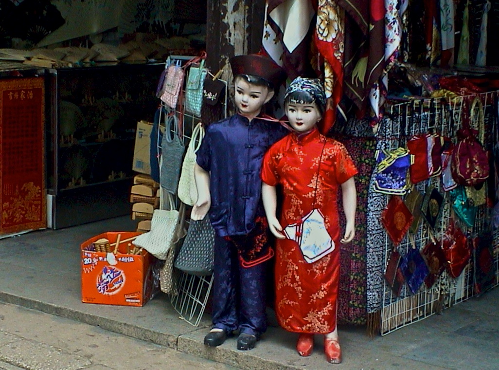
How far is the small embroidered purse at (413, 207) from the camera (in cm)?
550.0
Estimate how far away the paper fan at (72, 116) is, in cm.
813.3
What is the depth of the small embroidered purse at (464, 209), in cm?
594.1
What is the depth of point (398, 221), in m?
5.297
